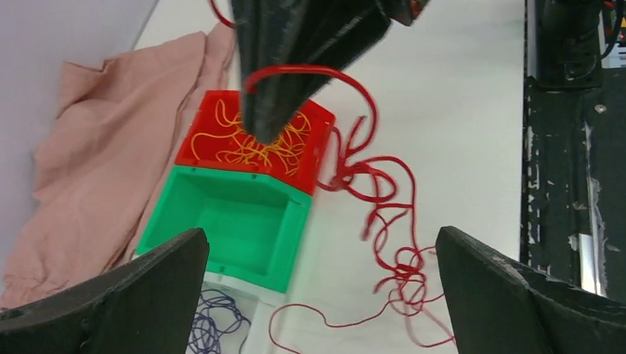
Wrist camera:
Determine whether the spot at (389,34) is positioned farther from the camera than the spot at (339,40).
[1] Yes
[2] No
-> 1
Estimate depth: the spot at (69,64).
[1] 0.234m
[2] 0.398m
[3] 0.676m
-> 3
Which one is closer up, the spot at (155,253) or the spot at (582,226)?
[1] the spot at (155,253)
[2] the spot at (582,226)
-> 1
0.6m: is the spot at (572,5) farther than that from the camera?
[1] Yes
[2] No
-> 2
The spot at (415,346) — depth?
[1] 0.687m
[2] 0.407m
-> 2
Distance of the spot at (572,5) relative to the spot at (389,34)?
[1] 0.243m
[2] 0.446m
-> 1
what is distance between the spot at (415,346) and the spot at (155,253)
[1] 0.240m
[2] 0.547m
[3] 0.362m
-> 3
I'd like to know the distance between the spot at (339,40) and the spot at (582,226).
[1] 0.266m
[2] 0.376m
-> 2
